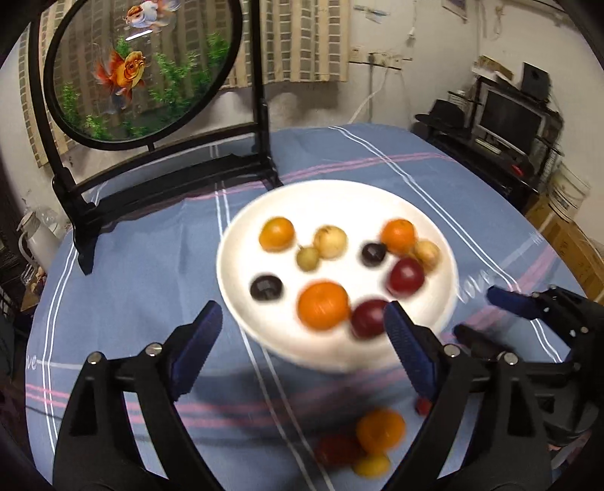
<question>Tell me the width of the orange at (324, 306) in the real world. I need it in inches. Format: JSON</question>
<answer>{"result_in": 1.7}</answer>
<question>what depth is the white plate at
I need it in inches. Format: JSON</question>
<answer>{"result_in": 12.1}</answer>
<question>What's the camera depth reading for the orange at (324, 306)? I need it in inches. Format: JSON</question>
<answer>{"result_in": 6.9}</answer>
